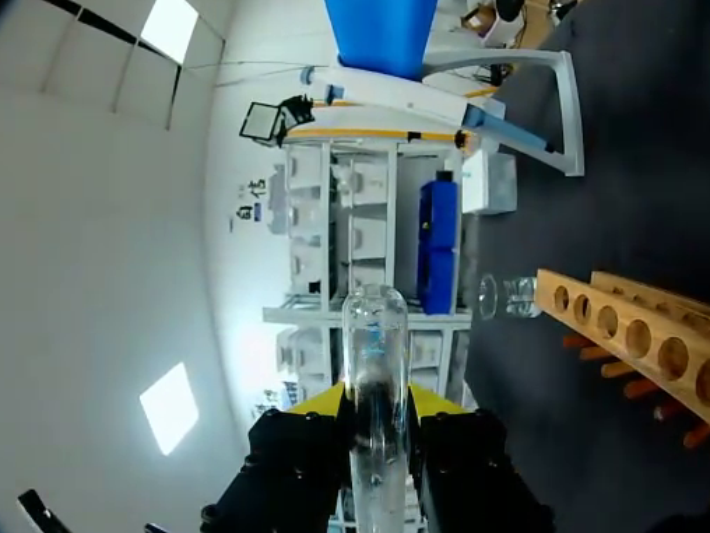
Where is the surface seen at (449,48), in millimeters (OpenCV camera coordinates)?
(761, -1905, 1945)

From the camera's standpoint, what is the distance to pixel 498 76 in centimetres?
186.7

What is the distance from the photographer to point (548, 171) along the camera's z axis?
1.074 ft

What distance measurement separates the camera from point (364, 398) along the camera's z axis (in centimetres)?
10.6

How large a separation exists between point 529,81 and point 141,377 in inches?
98.05

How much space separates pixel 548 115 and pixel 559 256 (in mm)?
199

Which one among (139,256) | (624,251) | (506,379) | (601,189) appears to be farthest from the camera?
(139,256)

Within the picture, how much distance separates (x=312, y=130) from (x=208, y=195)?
4.449ft

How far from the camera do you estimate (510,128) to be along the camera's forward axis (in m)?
0.205

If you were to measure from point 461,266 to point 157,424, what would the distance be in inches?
101.71

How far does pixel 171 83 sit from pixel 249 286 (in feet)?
6.329

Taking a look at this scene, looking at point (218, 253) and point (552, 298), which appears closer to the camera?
point (552, 298)

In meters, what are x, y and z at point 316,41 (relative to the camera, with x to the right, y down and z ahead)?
(-0.397, -2.056, 2.108)

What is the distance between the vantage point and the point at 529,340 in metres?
0.383

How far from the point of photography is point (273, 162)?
7.677 feet

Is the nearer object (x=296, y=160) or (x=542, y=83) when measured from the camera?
(x=542, y=83)

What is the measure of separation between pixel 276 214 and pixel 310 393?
58.06 inches

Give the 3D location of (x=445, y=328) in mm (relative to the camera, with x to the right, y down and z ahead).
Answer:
(605, 413, 1896)

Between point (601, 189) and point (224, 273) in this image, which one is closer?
point (601, 189)

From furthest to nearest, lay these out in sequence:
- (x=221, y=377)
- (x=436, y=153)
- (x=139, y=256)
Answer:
(x=221, y=377)
(x=436, y=153)
(x=139, y=256)

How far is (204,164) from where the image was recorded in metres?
2.408

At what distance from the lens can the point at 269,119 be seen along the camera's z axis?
1.595m

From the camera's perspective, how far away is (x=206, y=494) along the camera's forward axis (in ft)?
6.719
